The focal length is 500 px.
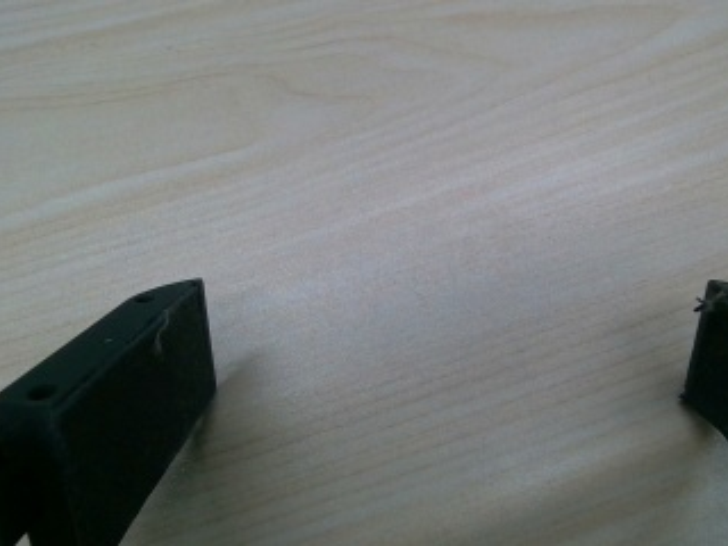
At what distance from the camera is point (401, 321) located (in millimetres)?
113

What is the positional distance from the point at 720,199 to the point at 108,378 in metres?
0.136

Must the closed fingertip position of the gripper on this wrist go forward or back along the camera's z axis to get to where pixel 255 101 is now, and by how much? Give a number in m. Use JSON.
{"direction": "forward", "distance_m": 0.029}

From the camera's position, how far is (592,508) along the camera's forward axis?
0.095m

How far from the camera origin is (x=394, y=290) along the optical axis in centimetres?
11.6

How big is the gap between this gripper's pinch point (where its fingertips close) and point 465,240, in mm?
18

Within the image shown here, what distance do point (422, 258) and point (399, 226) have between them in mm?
10

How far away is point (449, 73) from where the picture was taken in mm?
139

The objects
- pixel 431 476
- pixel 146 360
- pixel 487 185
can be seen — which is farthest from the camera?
pixel 487 185

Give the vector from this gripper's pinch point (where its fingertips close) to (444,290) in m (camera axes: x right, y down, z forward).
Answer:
(0.000, -0.004, 0.002)

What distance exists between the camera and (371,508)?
99 mm

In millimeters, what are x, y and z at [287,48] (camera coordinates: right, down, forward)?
(-22, -67, 149)

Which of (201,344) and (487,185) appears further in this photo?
(487,185)

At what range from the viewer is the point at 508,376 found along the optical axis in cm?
10.6

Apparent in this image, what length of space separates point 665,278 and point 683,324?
0.44 inches

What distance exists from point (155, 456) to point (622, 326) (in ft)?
0.315

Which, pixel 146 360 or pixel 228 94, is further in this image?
pixel 228 94

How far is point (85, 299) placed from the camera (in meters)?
0.123

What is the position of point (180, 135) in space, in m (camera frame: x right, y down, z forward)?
(-0.049, -0.037, 0.139)

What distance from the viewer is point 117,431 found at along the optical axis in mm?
68

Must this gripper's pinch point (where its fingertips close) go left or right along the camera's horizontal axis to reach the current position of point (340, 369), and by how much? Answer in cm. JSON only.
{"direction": "left", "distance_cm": 2.4}

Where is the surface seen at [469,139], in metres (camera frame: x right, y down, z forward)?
(0.028, -0.035, 0.129)

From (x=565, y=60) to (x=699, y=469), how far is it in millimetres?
111

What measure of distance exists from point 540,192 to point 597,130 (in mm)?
25

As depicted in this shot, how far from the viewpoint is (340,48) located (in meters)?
0.147

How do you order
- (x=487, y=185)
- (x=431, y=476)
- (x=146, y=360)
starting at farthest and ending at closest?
1. (x=487, y=185)
2. (x=431, y=476)
3. (x=146, y=360)

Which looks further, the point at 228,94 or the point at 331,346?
the point at 228,94
